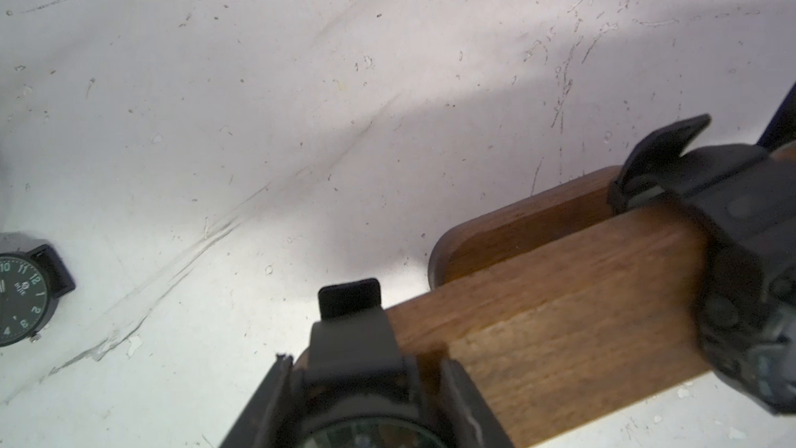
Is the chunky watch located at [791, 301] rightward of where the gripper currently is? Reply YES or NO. YES
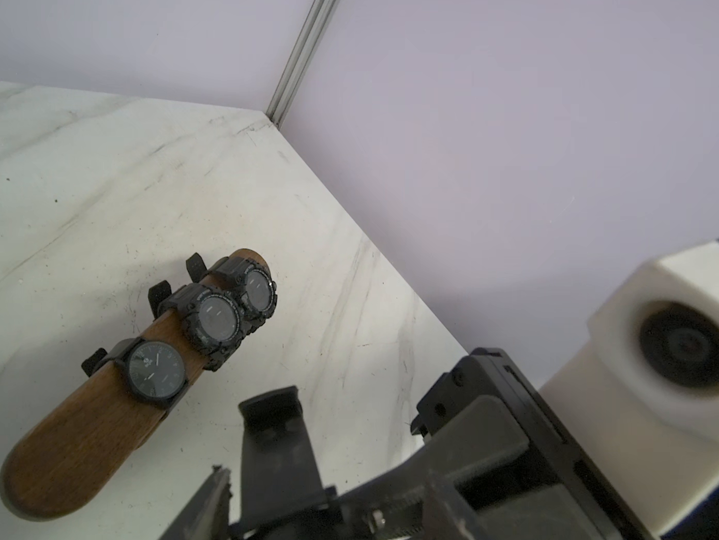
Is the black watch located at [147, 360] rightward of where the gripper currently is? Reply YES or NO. NO
